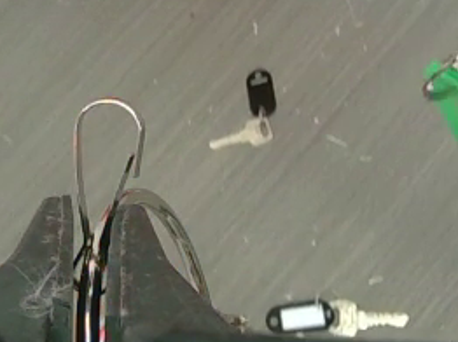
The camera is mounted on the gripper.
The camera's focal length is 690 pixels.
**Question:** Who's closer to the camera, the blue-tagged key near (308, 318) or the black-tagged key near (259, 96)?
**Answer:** The blue-tagged key.

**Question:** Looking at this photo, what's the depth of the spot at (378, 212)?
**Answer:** Approximately 53.3 centimetres.

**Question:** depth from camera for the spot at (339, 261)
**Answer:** Approximately 52.4 centimetres.

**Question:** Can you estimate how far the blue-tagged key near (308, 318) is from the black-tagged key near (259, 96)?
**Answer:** Approximately 19.0 centimetres.

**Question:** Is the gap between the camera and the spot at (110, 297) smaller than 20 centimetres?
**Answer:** Yep.

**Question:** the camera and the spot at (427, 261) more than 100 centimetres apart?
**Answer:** Nope.

